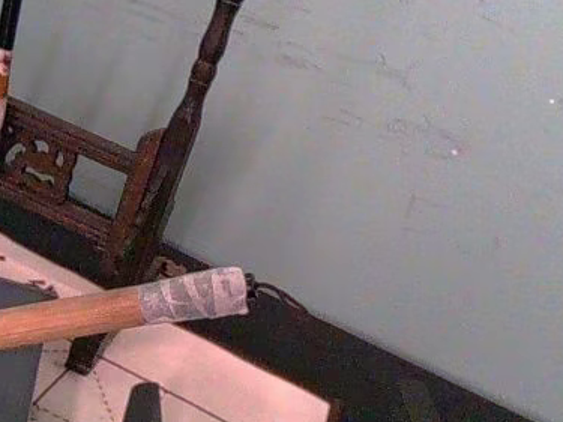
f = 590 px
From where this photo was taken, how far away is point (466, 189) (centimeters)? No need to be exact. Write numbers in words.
Forty centimetres.
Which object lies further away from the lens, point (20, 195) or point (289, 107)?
Point (289, 107).
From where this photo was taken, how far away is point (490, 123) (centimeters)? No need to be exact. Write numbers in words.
Thirty-eight centimetres.
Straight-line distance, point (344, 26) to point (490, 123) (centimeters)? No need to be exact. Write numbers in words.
Eleven centimetres.
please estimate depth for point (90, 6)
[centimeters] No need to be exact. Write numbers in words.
Forty-one centimetres.
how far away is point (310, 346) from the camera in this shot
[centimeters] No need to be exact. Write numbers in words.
Forty-one centimetres.
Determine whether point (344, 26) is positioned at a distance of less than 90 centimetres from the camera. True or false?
True.
